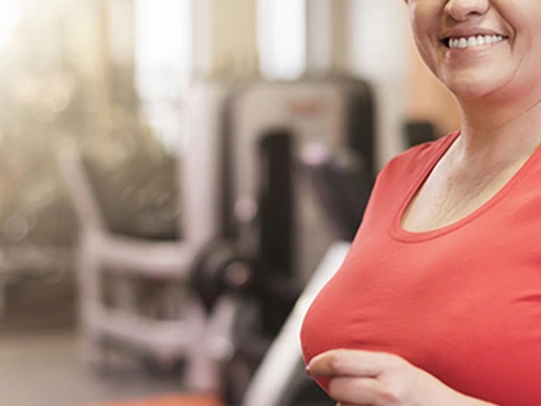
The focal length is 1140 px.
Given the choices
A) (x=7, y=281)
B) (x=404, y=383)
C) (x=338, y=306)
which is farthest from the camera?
(x=7, y=281)

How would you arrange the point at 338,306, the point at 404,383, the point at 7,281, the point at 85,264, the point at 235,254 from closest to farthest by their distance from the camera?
the point at 404,383 < the point at 338,306 < the point at 235,254 < the point at 85,264 < the point at 7,281

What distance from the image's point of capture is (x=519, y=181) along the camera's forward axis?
3.29 ft

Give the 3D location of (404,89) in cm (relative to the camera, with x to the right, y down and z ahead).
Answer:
(78, -66, 665)

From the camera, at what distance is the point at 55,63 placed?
347 inches

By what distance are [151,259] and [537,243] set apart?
4.29 meters

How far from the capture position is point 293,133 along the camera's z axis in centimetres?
479

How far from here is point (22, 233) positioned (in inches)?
324

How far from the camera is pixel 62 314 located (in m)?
7.39

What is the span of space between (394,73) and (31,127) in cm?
281

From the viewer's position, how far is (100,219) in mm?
5455

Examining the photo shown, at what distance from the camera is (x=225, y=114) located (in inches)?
196

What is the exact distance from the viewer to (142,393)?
5141 mm

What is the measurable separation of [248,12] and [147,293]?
346cm

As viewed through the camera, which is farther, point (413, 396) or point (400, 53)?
point (400, 53)

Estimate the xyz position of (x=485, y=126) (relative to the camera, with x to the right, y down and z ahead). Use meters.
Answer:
(0.20, -0.07, 1.07)

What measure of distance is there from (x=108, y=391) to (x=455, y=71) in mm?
4410

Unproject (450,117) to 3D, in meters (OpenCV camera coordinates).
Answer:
(0.90, -0.42, 5.67)

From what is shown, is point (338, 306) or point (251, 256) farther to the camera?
point (251, 256)

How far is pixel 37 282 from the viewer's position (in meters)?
7.89

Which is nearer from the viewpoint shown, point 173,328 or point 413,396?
point 413,396

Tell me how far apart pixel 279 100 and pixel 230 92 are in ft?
0.70

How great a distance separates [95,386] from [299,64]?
4.57m
